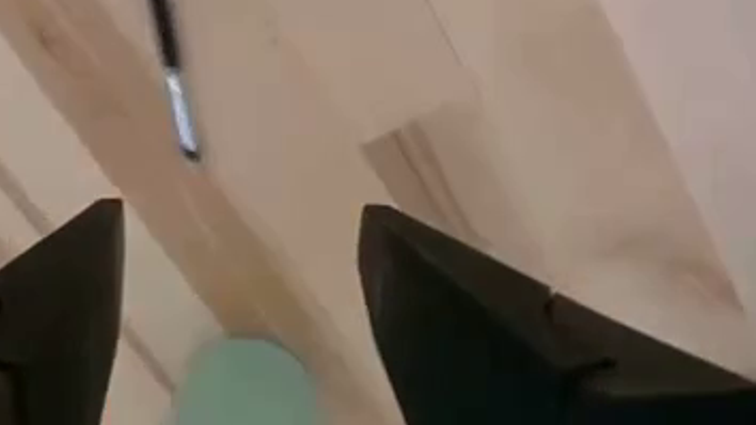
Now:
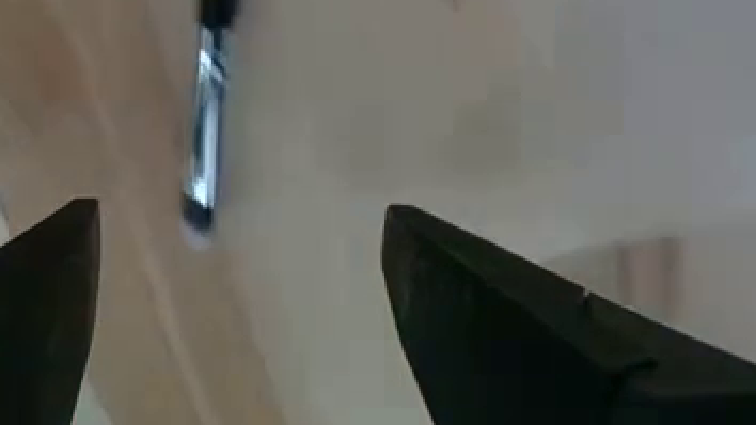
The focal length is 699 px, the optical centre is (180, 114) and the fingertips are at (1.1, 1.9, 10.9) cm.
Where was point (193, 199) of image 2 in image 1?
[185, 148]
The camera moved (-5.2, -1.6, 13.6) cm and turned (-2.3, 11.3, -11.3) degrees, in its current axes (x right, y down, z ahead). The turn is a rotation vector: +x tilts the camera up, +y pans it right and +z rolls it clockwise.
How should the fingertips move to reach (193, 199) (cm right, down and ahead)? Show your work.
Same point in image 1: (185, 148)
Lens distortion: small
With the camera's turn undone = (185, 148) rotated by (2.3, -11.3, 11.3) degrees = (42, 107)
Shift in x = 42 − 193 = -151 px
Pixels from centre = 42 − 180 = -138 px
Depth = (focal length × move right − pixels from centre × move ahead) / shift = (699 × (-5.2) − (-138) × 13.6) / (-151) = (-3634.8 − (-1876.8)) / (-151) = -1758 / (-151) = 11.6 cm
Right of the camera = (x − centre x) × depth / focal length = (193 − 180) × 11.6 / 699 = 0.2 cm
Down from the camera = (y − centre y) × depth / focal length = (199 − 114) × 11.6 / 699 = 1.4 cm
Offset = (right, down, depth) − fingertips = (0.2, 1.4, 11.6) − (1.1, 1.9, 10.9) = (-0.9, -0.5, 0.7) cm
Between the fingers? maybe
